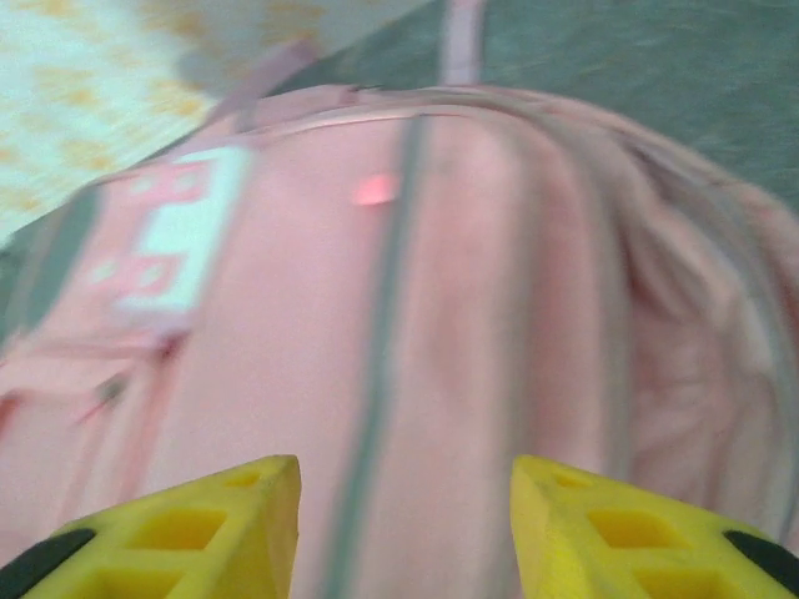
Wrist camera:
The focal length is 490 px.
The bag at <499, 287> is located 0.089 metres from the end effector's fingertips.
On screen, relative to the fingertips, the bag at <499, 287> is higher.
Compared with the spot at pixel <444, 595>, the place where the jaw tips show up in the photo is higher.
